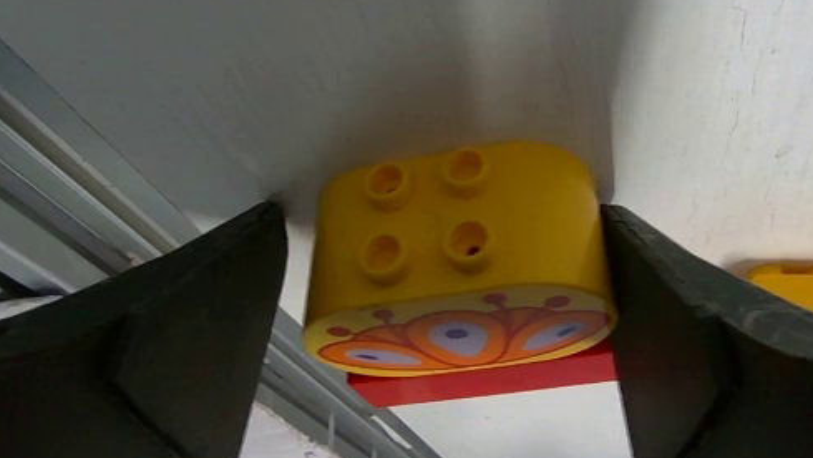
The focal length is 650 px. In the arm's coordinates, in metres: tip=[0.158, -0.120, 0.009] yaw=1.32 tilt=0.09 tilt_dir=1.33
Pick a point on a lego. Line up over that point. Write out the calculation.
Lego: pixel (458, 261)
Where the gripper would land: (438, 217)
Error right in the picture: about 0.003 m
Error up in the picture: about 0.028 m (measured in the arm's xy plane; from this camera angle, the point appears below the landing spot)
Picture right, in the arm's axes = (cos(yaw), sin(yaw)) = (cos(1.32), sin(1.32)) = (0.248, 0.969)
Picture up, in the arm's axes = (-sin(yaw), cos(yaw)) = (-0.969, 0.248)
Move = error right * picture right + error up * picture up = 0.003 * (0.248, 0.969) + 0.028 * (-0.969, 0.248) = (-0.026, 0.010) m
New position = tip + move = (0.158, -0.120) + (-0.026, 0.010) = (0.132, -0.110) m
Length of the move = sqrt((-0.026)^2 + 0.010^2) = 0.028 m
Lined up to begin with (within 0.02 m)? 0.028 >= 0.02, so no
